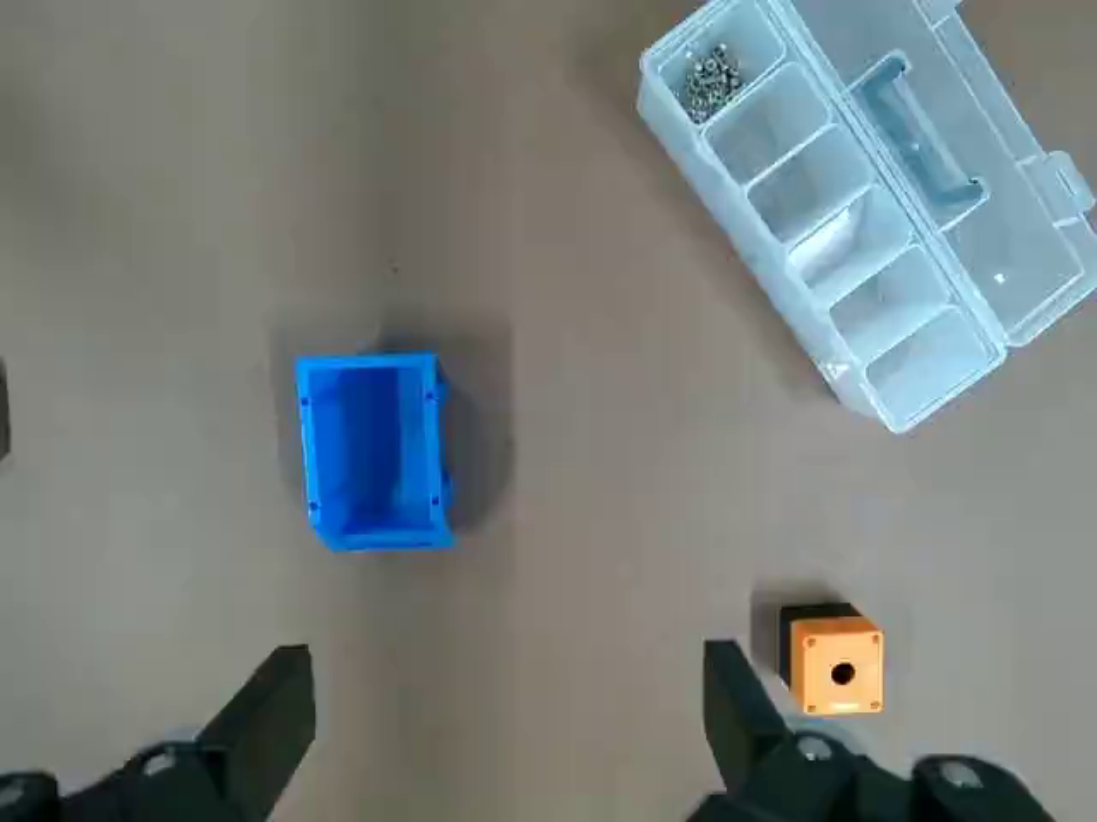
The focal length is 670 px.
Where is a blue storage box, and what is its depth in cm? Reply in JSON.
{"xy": [371, 410], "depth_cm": 61.9}
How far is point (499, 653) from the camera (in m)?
0.652
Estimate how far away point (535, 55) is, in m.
0.579
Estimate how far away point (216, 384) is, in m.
0.618
